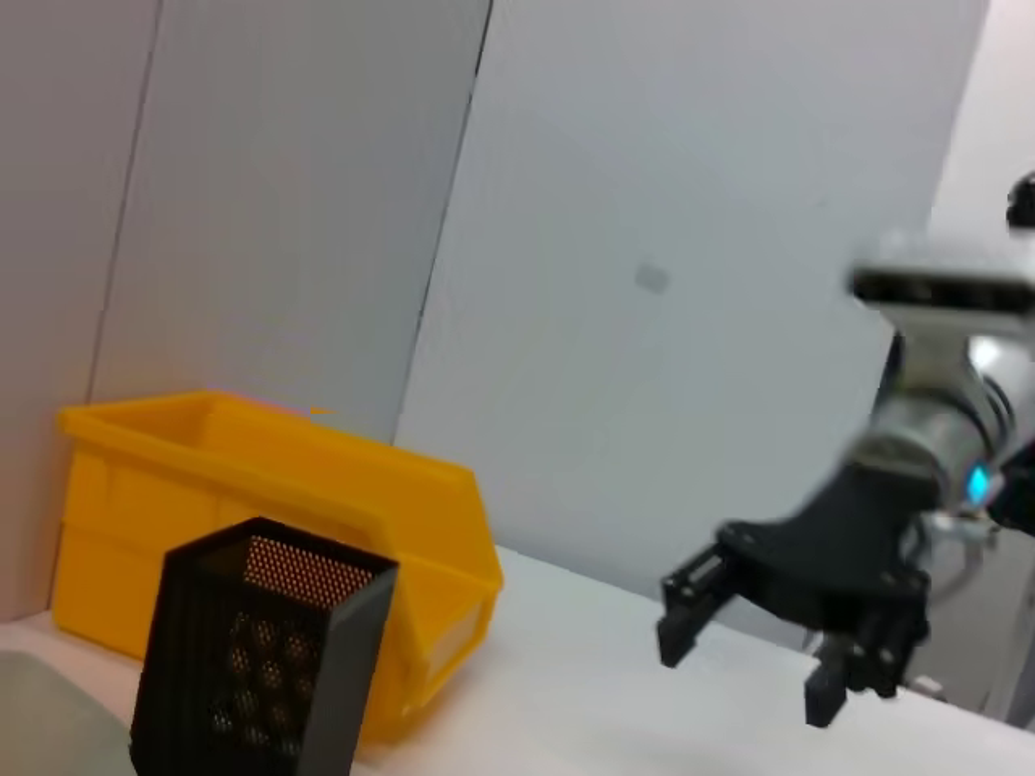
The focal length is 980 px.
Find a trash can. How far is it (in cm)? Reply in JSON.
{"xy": [277, 501], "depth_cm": 46.9}
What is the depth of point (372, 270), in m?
0.79
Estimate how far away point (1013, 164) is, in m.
2.22
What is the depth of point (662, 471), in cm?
85.2
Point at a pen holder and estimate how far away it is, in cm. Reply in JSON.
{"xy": [261, 663], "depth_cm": 37.0}
